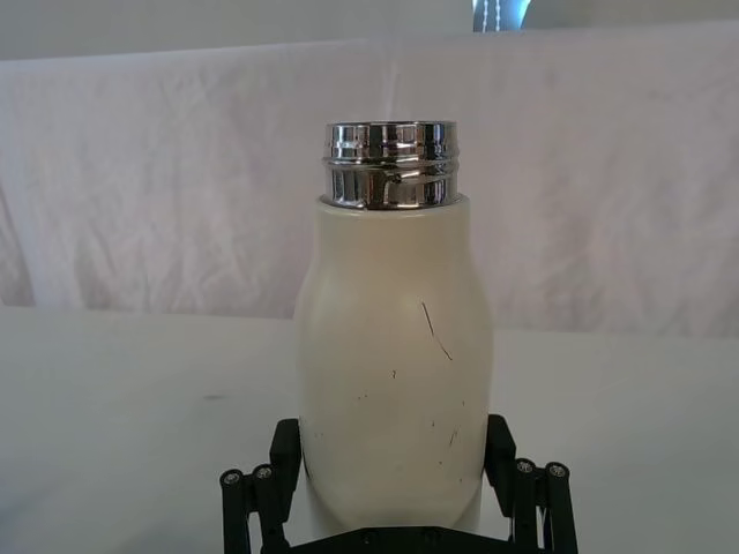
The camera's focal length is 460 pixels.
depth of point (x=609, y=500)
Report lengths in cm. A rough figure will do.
29 cm.
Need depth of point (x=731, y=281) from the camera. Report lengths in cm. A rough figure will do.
52 cm.
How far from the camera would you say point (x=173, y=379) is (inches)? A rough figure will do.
17 in.
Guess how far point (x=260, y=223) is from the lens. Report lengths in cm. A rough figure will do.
59 cm.
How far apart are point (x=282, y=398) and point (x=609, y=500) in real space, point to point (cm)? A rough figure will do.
25 cm.
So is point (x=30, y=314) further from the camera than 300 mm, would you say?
Yes.
